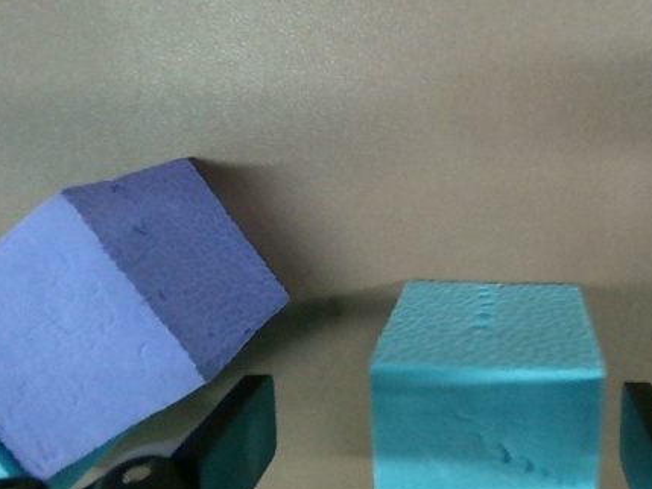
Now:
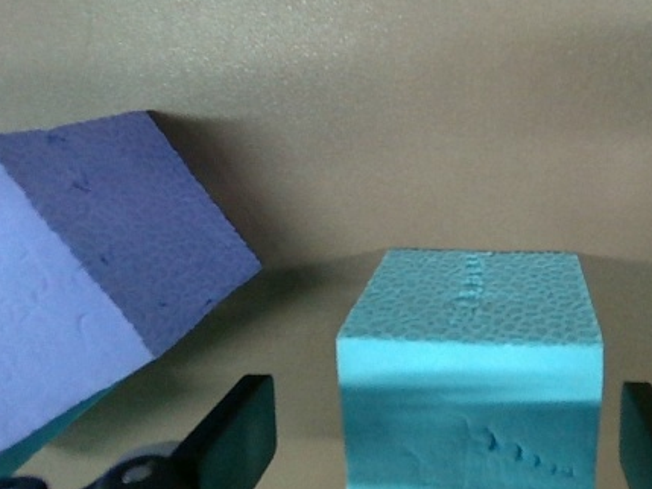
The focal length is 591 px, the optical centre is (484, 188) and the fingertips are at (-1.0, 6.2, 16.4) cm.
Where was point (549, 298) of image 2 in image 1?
[554, 327]
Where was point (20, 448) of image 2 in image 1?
[81, 464]
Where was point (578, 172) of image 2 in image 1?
[580, 207]
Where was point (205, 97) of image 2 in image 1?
[240, 144]
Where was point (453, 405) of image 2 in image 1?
[470, 423]
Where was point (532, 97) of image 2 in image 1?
[537, 135]
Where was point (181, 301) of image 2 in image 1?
[225, 331]
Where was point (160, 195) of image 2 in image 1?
[203, 235]
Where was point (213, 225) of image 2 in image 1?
[247, 261]
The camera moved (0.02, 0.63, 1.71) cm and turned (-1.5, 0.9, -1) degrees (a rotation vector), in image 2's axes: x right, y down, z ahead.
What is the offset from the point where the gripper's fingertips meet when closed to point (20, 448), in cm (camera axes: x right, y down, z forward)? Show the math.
In image 1: (81, 464)
Lens distortion: small
Corrected for the turn = (81, 464) rotated by (1.5, -0.9, 1) degrees = (67, 441)
Disparity in x = 67 − 20 = 47 px
Pixels from centre = 67 − 484 = -417 px
Depth = (focal length × move right − pixels from centre × move ahead) / disparity = (591 × 0.02 − (-417) × 1.71) / 47 = (11.82 − (-713.07)) / 47 = 724.89 / 47 = 15.4 cm
Right of the camera = (x − centre x) × depth / focal length = (20 − 484) × 15.4 / 591 = -12.1 cm
Down from the camera = (y − centre y) × depth / focal length = (448 − 188) × 15.4 / 591 = 6.8 cm
From the fingertips = (right, down, depth) − fingertips = (-12.1, 6.8, 15.4) − (-1.0, 6.2, 16.4) = (-11.1, 0.6, -1.0) cm
Would the fingertips close on that exact spot? no
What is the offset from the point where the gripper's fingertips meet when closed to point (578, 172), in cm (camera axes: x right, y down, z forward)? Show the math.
In image 1: (580, 207)
Lens distortion: small
Corrected for the turn = (580, 207) rotated by (1.5, -0.9, 1) degrees = (570, 193)
Disparity in y = 193 − 172 = 21 px
Pixels from centre = 193 − 188 = 5 px
Depth = (focal length × move down − pixels from centre × move ahead) / disparity = (591 × 0.63 − 5 × 1.71) / 21 = (372.33 − 8.55) / 21 = 363.78 / 21 = 17.3 cm
Right of the camera = (x − centre x) × depth / focal length = (578 − 484) × 17.3 / 591 = 2.8 cm
Down from the camera = (y − centre y) × depth / focal length = (172 − 188) × 17.3 / 591 = -0.5 cm
From the fingertips = (right, down, depth) − fingertips = (2.8, -0.5, 17.3) − (-1.0, 6.2, 16.4) = (3.8, -6.7, 0.9) cm
Would the fingertips close on that exact spot? no
